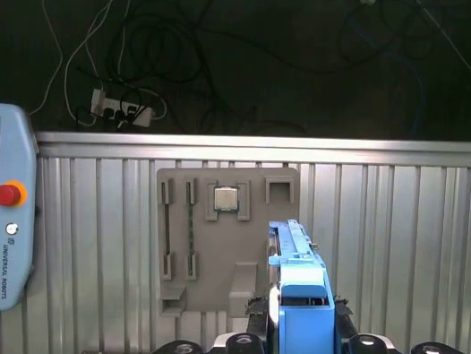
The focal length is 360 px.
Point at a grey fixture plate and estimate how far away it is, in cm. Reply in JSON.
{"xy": [226, 239], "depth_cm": 52.6}
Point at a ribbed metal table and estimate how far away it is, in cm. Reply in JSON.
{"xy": [432, 230], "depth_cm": 53.6}
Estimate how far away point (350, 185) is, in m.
0.53
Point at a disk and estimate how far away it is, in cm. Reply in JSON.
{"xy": [302, 308], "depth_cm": 13.3}
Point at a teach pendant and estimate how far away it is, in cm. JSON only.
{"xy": [4, 223], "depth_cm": 49.1}
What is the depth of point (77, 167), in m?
0.52
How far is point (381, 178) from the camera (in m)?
0.53
